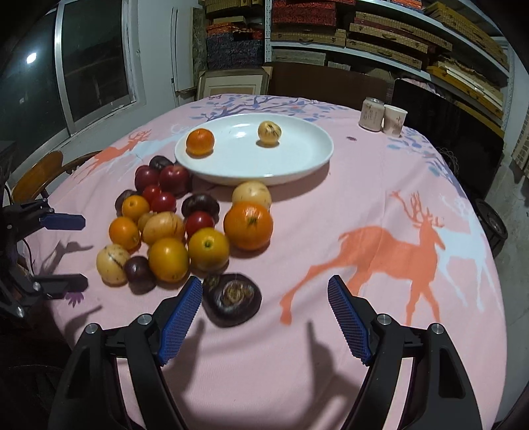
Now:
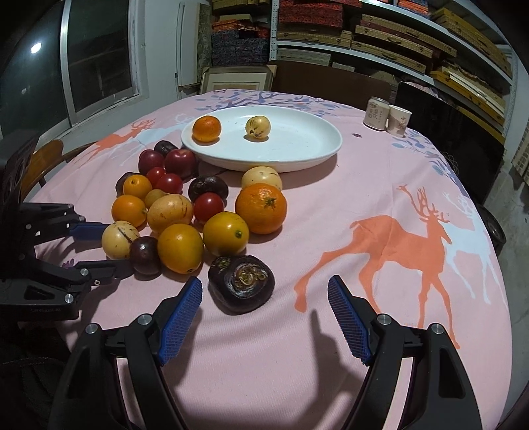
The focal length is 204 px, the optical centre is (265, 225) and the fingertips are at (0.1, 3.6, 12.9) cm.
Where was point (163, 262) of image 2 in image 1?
[156, 274]
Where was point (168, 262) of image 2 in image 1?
[161, 273]
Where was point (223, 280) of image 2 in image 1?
[212, 298]
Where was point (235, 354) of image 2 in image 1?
[226, 363]
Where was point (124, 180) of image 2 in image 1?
[122, 200]
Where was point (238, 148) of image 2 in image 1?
[231, 160]
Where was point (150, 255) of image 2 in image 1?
[142, 271]
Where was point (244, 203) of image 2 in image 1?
[230, 222]
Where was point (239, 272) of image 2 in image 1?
[227, 289]
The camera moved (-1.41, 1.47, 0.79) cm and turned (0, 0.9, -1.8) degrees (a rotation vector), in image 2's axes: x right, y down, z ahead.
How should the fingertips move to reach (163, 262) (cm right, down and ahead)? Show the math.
Same point in image 1: (156, 274)
Lens distortion: too large to triangulate
Depth: about 14.3 cm
Right of the camera: about -8.0 cm
Down from the camera: about 2.9 cm
Offset = (right, down, depth) - fingertips = (-8.0, 2.9, 14.3) - (0.1, 3.6, 12.9) = (-8.1, -0.7, 1.4) cm
Between the fingers? no
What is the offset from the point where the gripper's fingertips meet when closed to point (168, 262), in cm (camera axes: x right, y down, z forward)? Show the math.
Same point in image 1: (161, 273)
Lens distortion: too large to triangulate
Depth: about 14.1 cm
Right of the camera: about -7.4 cm
Down from the camera: about 2.8 cm
Offset = (right, down, depth) - fingertips = (-7.4, 2.8, 14.1) - (0.1, 3.6, 12.9) = (-7.5, -0.8, 1.2) cm
Between the fingers? no
